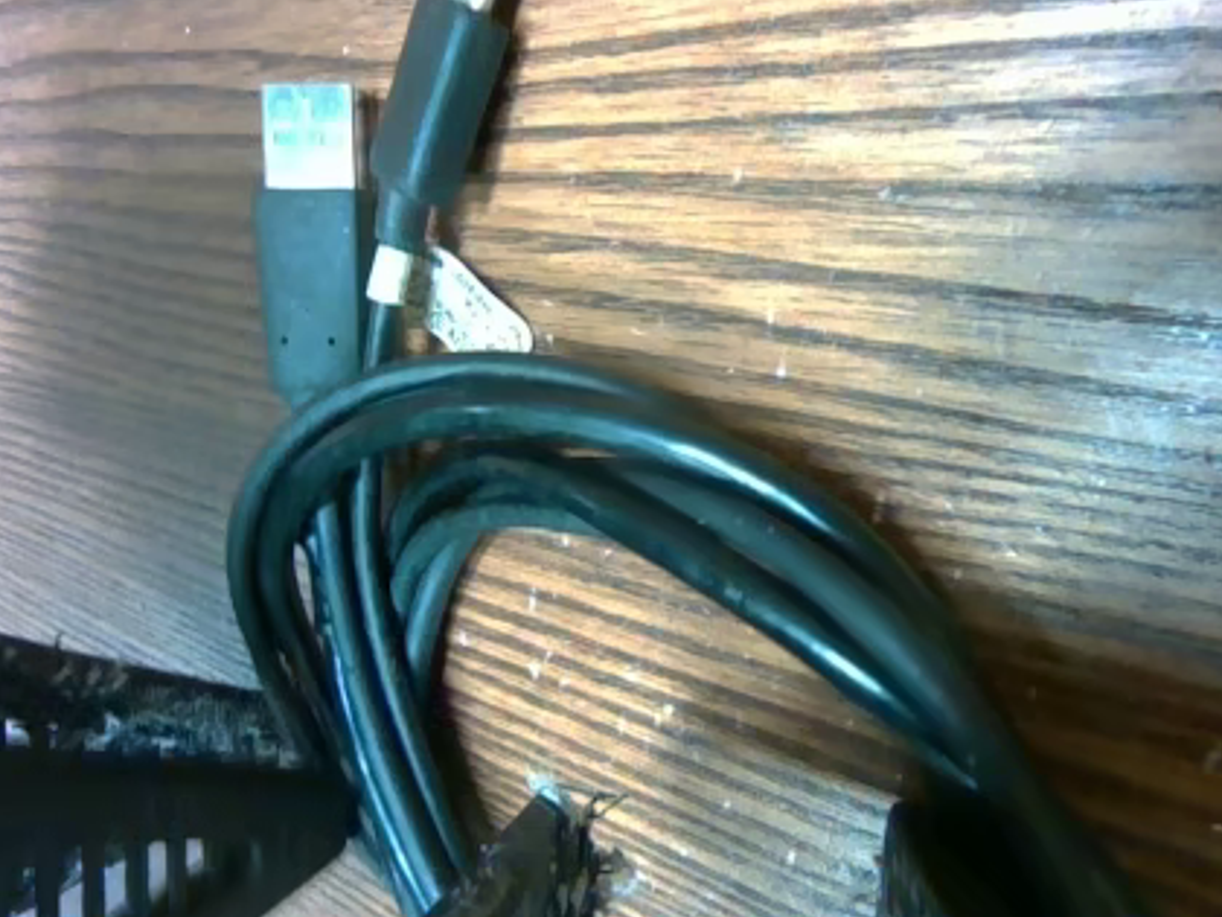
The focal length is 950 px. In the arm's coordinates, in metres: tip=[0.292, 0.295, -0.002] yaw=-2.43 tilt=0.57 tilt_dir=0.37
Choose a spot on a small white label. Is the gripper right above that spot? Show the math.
Small white label: at (469, 318)
Where the gripper would land: (797, 799)
Gap right in the picture ~ -0.045 m
Gap up in the picture ~ 0.051 m
Picture right, in the arm's axes = (cos(yaw), sin(yaw)) = (cos(-2.43), sin(-2.43)) = (-0.757, -0.653)
Picture up, in the arm's axes = (-sin(yaw), cos(yaw)) = (0.653, -0.757)
Move = gap right * picture right + gap up * picture up = -0.045 * (-0.757, -0.653) + 0.051 * (0.653, -0.757) = (0.067, -0.009) m
New position = tip + move = (0.292, 0.295) + (0.067, -0.009) = (0.359, 0.286) m
Length of the move = sqrt(0.067**2 + (-0.009)**2) = 0.068 m
Lined up (within 0.02 m)? 0.068 >= 0.02, so no
